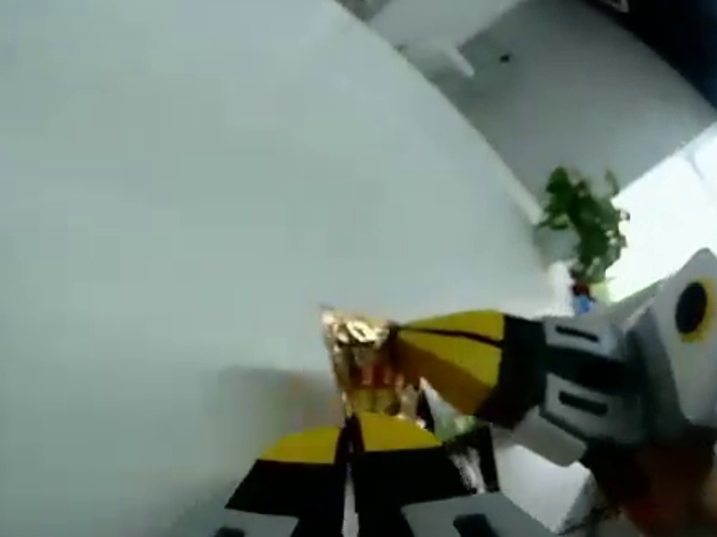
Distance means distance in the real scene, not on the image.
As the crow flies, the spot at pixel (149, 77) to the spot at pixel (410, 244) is 24.7 centimetres.
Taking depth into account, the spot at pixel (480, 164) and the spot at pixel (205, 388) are 87.7 centimetres apart.
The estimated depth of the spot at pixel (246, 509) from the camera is 6.1 centimetres.
